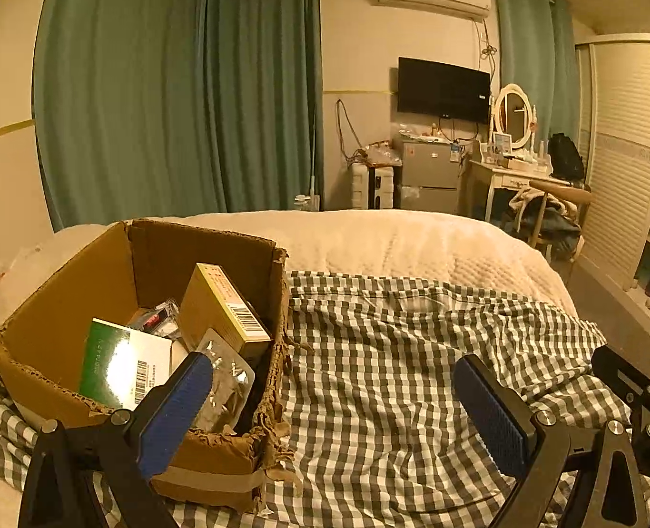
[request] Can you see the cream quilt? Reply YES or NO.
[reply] YES
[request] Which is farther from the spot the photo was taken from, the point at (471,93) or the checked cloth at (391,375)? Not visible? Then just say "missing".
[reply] Of the point at (471,93) and the checked cloth at (391,375), the one with the larger depth is the point at (471,93).
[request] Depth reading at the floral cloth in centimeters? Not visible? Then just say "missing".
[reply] missing
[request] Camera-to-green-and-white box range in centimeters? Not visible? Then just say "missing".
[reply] The estimated depth of the green-and-white box from the camera is 17.2 cm.
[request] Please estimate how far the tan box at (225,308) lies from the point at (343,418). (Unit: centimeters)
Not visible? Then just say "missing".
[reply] The direct distance between the tan box at (225,308) and the point at (343,418) works out to 19.1 cm.
